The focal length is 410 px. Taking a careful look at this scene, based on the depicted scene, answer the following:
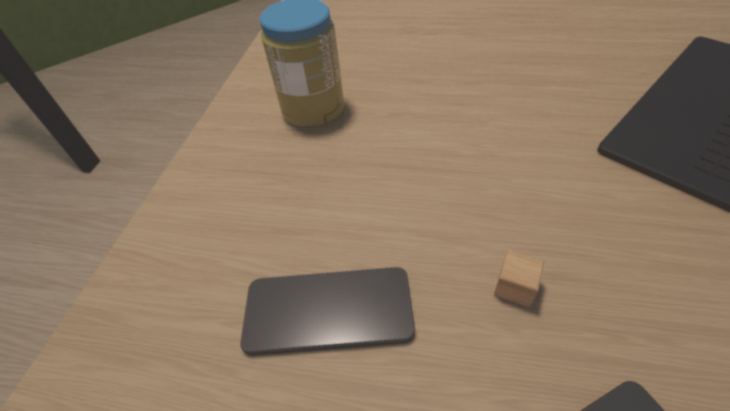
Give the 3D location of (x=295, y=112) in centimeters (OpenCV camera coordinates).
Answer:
(-9.0, -11.9, 52.8)

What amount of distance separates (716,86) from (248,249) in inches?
24.20

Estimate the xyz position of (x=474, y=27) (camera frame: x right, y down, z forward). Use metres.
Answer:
(0.185, -0.301, 0.694)

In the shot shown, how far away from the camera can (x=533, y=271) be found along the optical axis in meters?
0.350

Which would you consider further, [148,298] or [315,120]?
[315,120]

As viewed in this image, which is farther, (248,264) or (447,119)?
(447,119)

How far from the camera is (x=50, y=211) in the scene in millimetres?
1739

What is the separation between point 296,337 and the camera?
35.1 centimetres

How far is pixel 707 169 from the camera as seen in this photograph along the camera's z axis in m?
0.436

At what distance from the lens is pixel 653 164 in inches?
17.61

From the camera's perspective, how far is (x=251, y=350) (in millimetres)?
346

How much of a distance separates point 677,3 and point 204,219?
83.4 cm

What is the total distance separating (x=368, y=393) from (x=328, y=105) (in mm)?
346

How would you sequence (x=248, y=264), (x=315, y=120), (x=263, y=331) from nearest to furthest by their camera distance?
(x=263, y=331), (x=248, y=264), (x=315, y=120)

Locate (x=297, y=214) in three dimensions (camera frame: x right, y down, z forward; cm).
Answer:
(-7.4, 1.0, 45.1)

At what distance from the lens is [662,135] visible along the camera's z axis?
0.475 meters

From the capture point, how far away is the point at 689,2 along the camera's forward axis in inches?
27.51

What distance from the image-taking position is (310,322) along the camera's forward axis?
35.9cm

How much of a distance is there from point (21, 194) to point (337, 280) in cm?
207.9

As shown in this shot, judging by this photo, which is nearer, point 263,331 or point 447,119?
point 263,331

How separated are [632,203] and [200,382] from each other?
17.75 inches

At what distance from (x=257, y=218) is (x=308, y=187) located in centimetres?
6.9

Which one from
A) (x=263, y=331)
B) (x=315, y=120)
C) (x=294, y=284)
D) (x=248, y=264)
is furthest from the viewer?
(x=315, y=120)
